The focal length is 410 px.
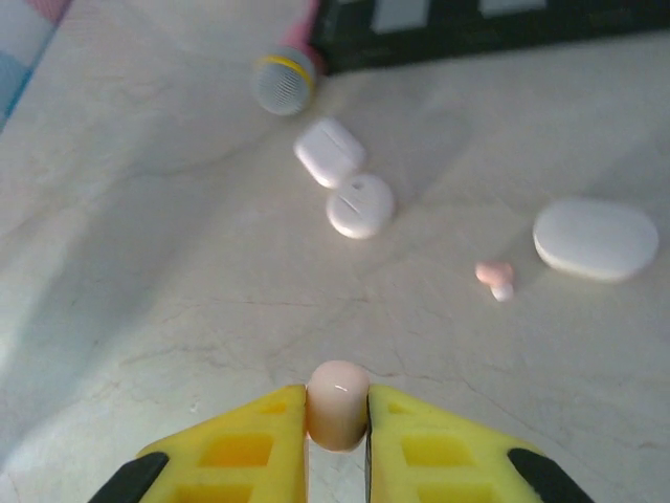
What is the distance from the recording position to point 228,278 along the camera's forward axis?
1.144 ft

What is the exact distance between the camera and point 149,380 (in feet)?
1.136

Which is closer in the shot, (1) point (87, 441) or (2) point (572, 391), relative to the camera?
(2) point (572, 391)

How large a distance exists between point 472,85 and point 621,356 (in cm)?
21.3

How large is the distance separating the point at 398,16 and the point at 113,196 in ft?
1.118

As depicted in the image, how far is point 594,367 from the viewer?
0.227m

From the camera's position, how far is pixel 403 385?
0.867 ft

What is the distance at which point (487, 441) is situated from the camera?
0.065 metres

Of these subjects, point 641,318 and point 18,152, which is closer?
point 641,318

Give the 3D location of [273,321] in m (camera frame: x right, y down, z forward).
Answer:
(-0.043, 0.053, 0.318)

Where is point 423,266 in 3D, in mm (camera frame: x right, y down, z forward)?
(64, 10, 285)

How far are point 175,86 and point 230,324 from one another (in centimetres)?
30.0

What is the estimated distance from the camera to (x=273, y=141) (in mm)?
379

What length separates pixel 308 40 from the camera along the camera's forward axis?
13.81 inches

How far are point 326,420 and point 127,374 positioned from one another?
1.090 feet

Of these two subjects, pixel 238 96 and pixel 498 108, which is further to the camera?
pixel 238 96

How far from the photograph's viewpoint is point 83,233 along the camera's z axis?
0.449m

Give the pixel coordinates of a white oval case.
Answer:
(595, 239)

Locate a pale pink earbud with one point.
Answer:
(337, 401)
